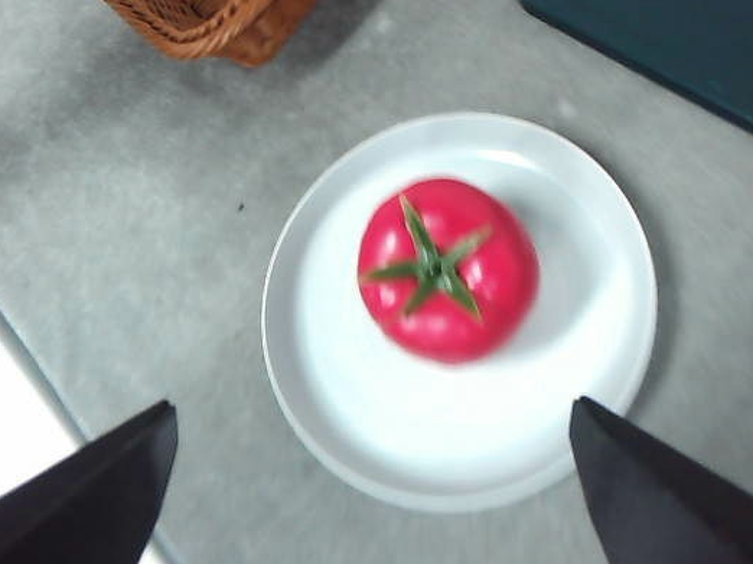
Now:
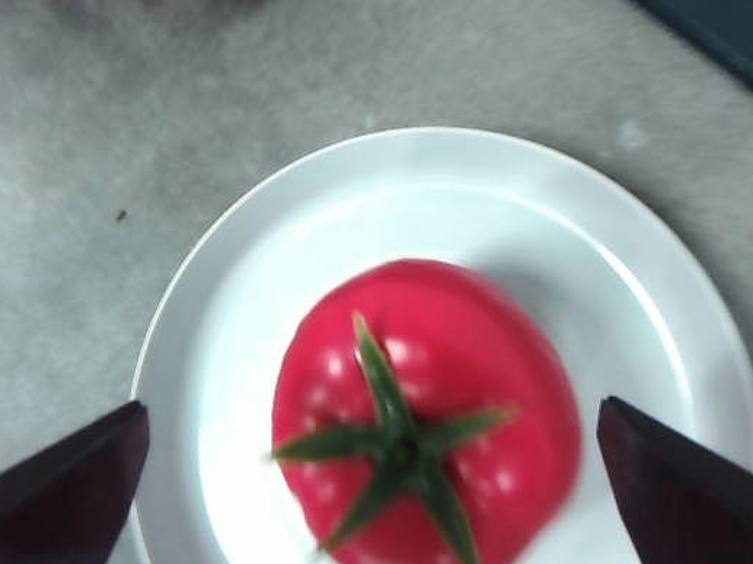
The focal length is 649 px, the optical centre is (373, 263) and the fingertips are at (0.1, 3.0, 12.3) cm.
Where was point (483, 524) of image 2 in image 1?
[482, 304]
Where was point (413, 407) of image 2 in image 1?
[438, 246]
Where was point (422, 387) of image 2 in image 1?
[443, 235]
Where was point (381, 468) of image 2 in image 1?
[422, 280]
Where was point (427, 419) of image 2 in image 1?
[446, 251]
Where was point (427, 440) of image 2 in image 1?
[447, 261]
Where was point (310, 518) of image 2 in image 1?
[382, 320]
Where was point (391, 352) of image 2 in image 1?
[424, 219]
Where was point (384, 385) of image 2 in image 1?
[421, 237]
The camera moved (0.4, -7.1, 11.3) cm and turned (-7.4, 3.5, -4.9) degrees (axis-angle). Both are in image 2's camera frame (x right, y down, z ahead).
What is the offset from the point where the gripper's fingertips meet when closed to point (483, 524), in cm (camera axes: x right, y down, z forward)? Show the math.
Same point in image 1: (482, 304)
Lens distortion: small
Without the rotation = (482, 304) rotated by (7.4, -3.5, 4.9) degrees = (441, 228)
Shift in y = 228 - 524 = -296 px
Pixels from centre = 228 - 263 = -35 px
Depth = (focal length * move down - pixels from centre * move ahead) / shift = (649 * (-7.1) - (-35) * 11.3) / (-296) = (-4607.9 - (-395.5)) / (-296) = -4212.4 / (-296) = 14.2 cm
Right of the camera = (x - centre x) * depth / focal length = (483 - 373) * 14.2 / 649 = 2.4 cm
Down from the camera = (y - centre y) * depth / focal length = (524 - 263) * 14.2 / 649 = 5.7 cm
Offset = (right, down, depth) - fingertips = (2.4, 5.7, 14.2) - (0.1, 3.0, 12.3) = (2.3, 2.7, 1.9) cm
If I closed now, would that point be between the fingertips? no
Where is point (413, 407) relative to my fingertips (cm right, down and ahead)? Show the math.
Same point in image 1: (438, 246)
Lens distortion: small
Without the rotation = (438, 246) rotated by (7.4, -3.5, 4.9) degrees = (403, 166)
Shift in y = 166 - 407 = -241 px
Pixels from centre = 166 - 263 = -97 px
Depth = (focal length * move down - pixels from centre * move ahead) / shift = (649 * (-7.1) - (-97) * 11.3) / (-241) = (-4607.9 - (-1096.1)) / (-241) = -3511.8 / (-241) = 14.6 cm
Right of the camera = (x - centre x) * depth / focal length = (413 - 373) * 14.6 / 649 = 0.9 cm
Down from the camera = (y - centre y) * depth / focal length = (407 - 263) * 14.6 / 649 = 3.2 cm
Offset = (right, down, depth) - fingertips = (0.9, 3.2, 14.6) - (0.1, 3.0, 12.3) = (0.8, 0.2, 2.3) cm
If I closed now, would that point be between the fingertips? no
